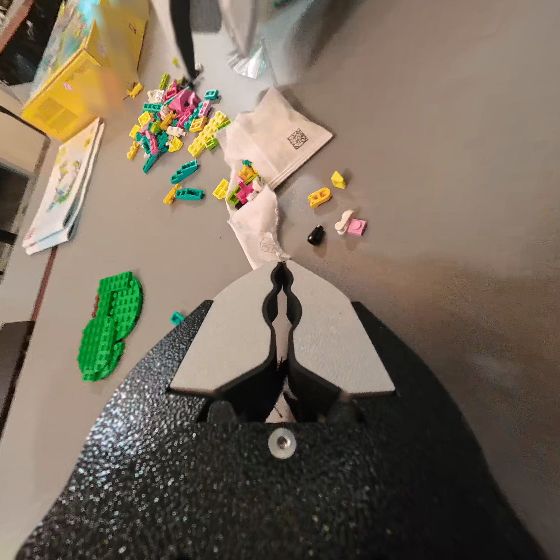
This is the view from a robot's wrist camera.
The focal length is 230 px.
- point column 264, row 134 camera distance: 178 mm
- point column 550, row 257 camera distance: 96 mm
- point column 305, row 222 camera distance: 154 mm
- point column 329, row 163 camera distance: 156 mm
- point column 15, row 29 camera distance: 1410 mm
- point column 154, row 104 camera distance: 273 mm
